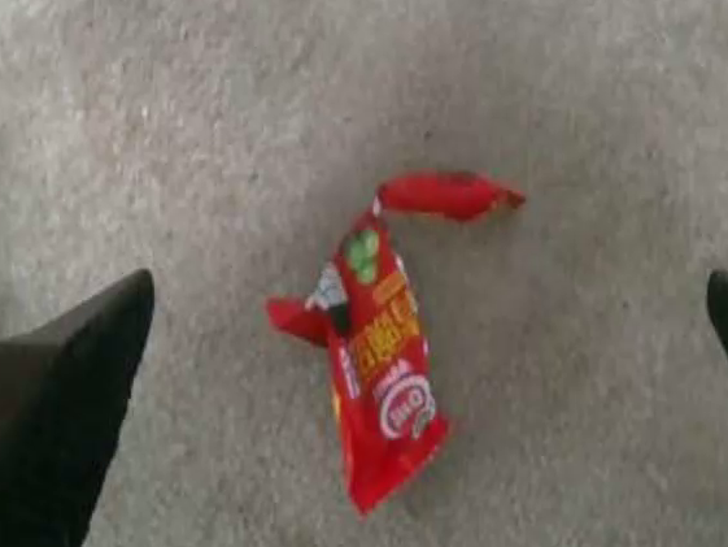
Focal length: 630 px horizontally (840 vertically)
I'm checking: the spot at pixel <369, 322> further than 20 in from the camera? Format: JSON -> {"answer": false}
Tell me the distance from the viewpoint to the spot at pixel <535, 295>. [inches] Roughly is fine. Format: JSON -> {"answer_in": 9}
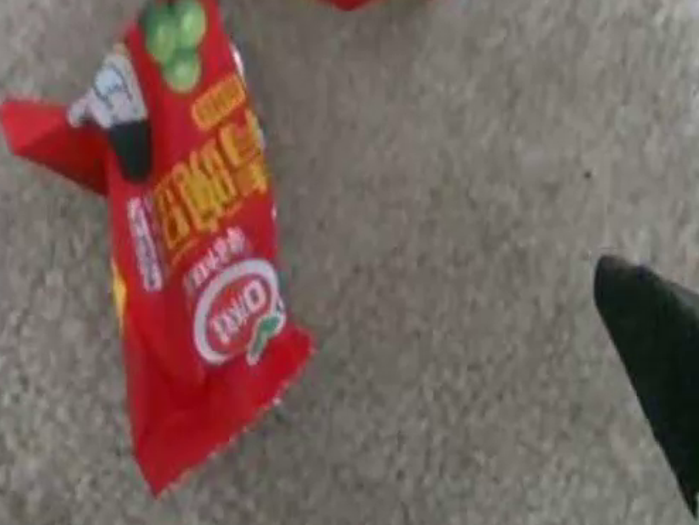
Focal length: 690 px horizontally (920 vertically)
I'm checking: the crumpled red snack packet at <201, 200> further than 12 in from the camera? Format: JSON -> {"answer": false}
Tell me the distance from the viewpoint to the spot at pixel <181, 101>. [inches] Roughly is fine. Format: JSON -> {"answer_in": 5}
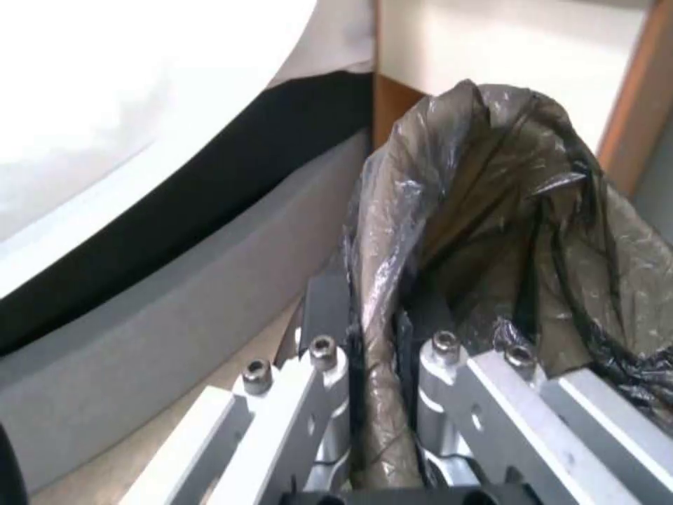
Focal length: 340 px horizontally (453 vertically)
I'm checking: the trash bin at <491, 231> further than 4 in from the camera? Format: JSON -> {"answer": true}
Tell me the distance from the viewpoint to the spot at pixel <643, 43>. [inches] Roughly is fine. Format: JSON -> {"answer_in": 13}
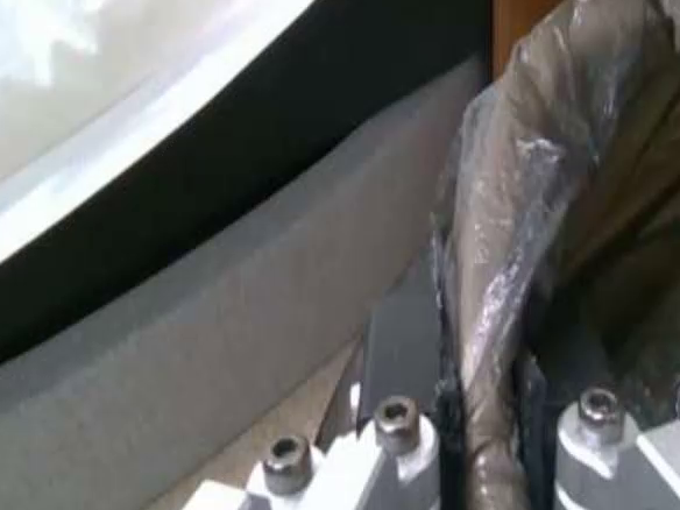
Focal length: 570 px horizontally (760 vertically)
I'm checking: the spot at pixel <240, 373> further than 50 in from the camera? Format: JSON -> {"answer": false}
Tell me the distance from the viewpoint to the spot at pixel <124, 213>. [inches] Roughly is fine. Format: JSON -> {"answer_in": 19}
